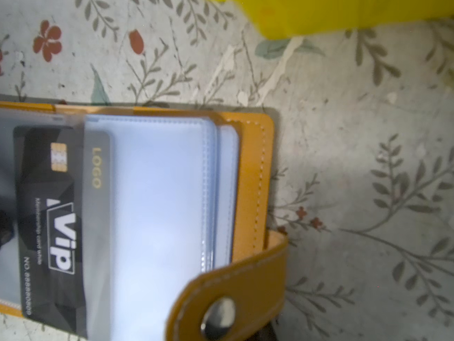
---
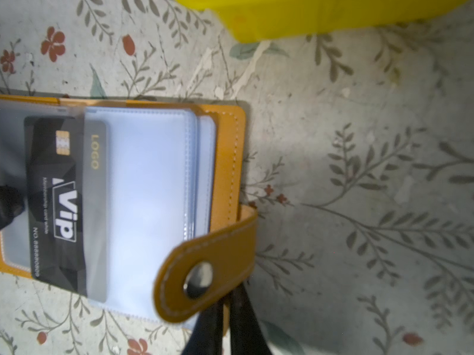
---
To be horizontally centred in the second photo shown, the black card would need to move right.
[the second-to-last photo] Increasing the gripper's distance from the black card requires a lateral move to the right.
